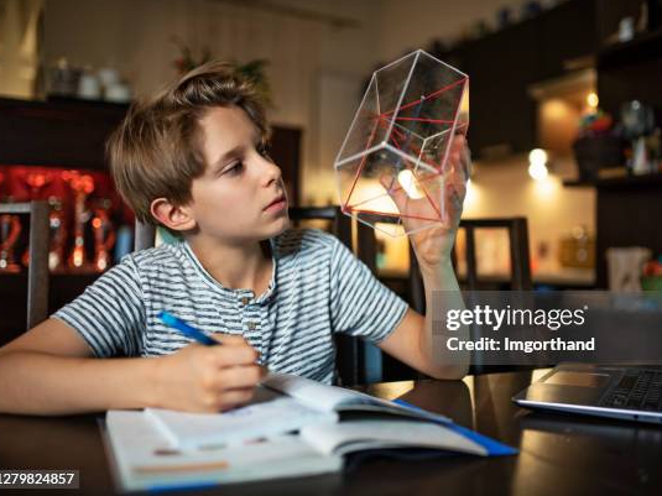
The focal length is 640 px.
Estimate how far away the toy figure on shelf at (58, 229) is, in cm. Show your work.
Edge pixels: (56, 197), (57, 270)
True size ≈ 28.0 cm
Apparent size = sqrt((57 - 56)^2 + (270 - 197)^2) = 73 px
Distance from the camera = focal length * true size / apparent size = 640 * 28.0 / 73 = 245.5 cm
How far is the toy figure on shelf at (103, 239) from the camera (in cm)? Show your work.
Edge pixels: (101, 198), (104, 270)
True size ≈ 28.2 cm
Apparent size = sqrt((104 - 101)^2 + (270 - 198)^2) = 72 px
Distance from the camera = focal length * true size / apparent size = 640 * 28.2 / 72 = 250.7 cm
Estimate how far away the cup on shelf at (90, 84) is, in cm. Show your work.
Edge pixels: (88, 73), (88, 99)
True size ≈ 11.4 cm
Apparent size = 99 - 73 = 26 px
Distance from the camera = focal length * true size / apparent size = 640 * 11.4 / 26 = 280.6 cm
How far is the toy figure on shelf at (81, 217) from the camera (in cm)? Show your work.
Edge pixels: (77, 171), (83, 266)
True size ≈ 37.2 cm
Apparent size = sqrt((83 - 77)^2 + (266 - 171)^2) = 95 px
Distance from the camera = focal length * true size / apparent size = 640 * 37.2 / 95 = 250.6 cm
